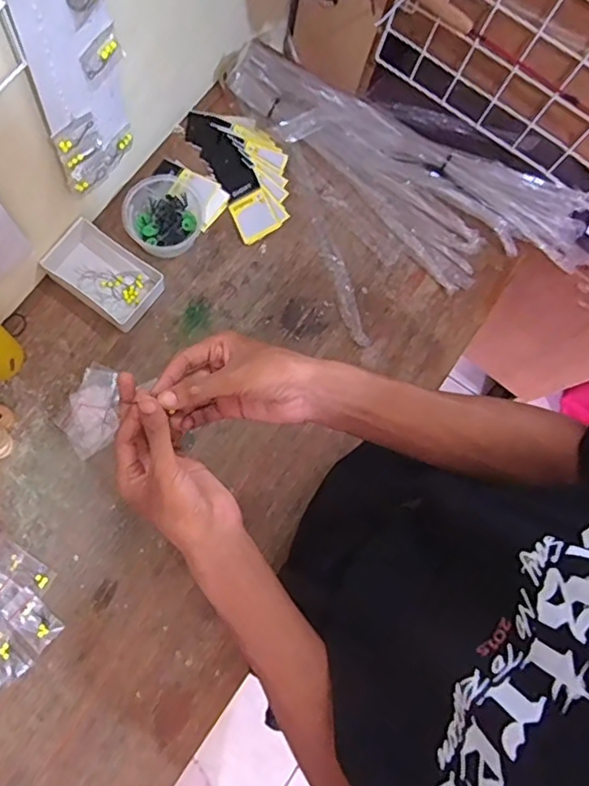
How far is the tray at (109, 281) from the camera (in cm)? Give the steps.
Opposite edges: (59, 239), (150, 307)
Real size ~ 14.7 cm
Size in pixels = sqrt((150 - 59)**2 + (307 - 239)**2) = 114 px
Focal length ~ 570 px
Distance = focal length * real size / size in pixels = 570 * 14.7 / 114 = 73.5 cm
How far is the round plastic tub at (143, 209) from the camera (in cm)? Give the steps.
Opposite edges: (162, 174), (162, 259)
Real size ~ 11.0 cm
Size in pixels = 259 - 174 = 85 px
Distance = focal length * real size / size in pixels = 570 * 11.0 / 85 = 73.8 cm
